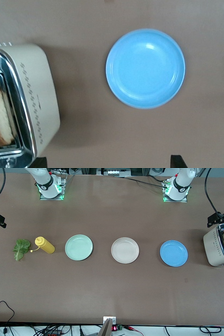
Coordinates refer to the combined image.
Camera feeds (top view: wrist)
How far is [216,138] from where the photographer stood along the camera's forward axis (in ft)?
1.884

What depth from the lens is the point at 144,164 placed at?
0.602 meters

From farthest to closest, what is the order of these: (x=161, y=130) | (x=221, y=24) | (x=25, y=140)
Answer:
(x=161, y=130) > (x=221, y=24) > (x=25, y=140)

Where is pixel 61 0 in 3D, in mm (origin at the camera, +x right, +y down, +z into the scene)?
(-124, -206, 516)

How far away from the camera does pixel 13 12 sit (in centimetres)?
52.8

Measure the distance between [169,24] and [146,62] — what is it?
11.1 centimetres

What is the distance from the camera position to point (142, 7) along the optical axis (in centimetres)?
51.0

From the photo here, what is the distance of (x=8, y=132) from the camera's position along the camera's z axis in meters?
0.385

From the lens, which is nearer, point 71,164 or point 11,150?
point 11,150

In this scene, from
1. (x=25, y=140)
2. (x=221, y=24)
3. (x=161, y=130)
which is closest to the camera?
(x=25, y=140)

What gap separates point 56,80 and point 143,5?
0.297 metres

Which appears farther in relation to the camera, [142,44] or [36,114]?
[142,44]

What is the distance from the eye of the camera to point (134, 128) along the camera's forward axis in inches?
22.82

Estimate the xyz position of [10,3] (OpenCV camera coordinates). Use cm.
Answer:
(-25.0, -20.0, 52.3)

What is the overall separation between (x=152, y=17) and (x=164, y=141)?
0.342m

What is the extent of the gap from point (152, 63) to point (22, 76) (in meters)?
0.306

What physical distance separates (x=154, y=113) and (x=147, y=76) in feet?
0.355

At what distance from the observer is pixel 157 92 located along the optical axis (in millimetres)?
544

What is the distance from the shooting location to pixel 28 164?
417 mm

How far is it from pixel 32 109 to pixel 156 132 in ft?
1.099

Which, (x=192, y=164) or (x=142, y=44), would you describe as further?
(x=192, y=164)

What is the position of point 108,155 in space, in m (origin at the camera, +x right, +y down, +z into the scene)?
(-0.010, 0.205, 0.601)

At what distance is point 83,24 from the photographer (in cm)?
52.6
